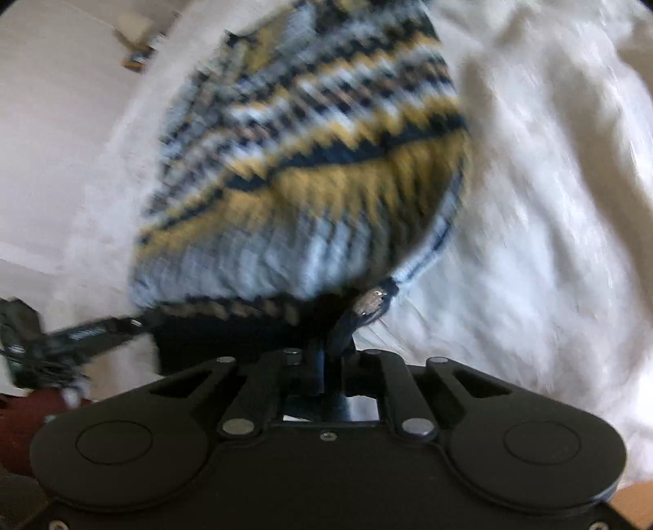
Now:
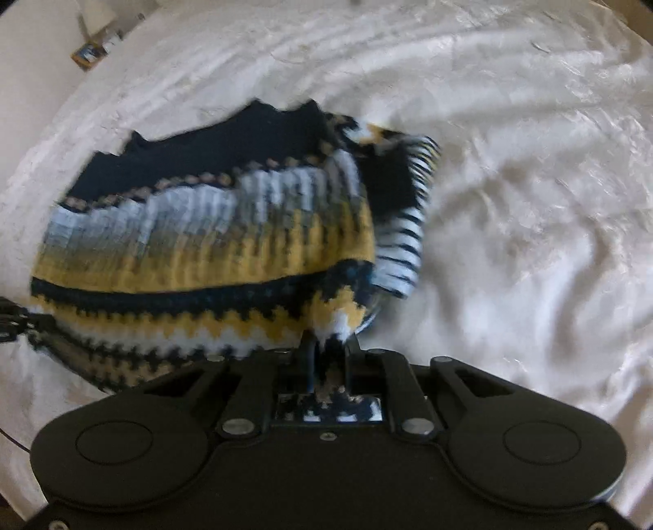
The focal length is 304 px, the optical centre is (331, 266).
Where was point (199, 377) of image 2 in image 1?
on the gripper
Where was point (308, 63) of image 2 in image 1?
out of view
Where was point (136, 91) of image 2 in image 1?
[213, 29]
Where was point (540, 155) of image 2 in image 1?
out of view
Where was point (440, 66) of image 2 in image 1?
out of view
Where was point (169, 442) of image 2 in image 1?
on the gripper
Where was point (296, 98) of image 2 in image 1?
out of view
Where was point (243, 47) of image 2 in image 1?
out of view
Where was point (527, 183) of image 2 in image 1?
out of view
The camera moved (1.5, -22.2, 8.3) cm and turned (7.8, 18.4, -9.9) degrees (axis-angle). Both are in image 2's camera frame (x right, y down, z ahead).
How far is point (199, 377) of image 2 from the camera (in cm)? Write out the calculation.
Match in image 1: it moves with the camera, so can't triangulate
Estimated depth ≈ 7.7 cm
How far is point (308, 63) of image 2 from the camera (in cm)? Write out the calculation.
Match in image 1: out of view, so can't triangulate
Estimated depth ≈ 28.7 cm
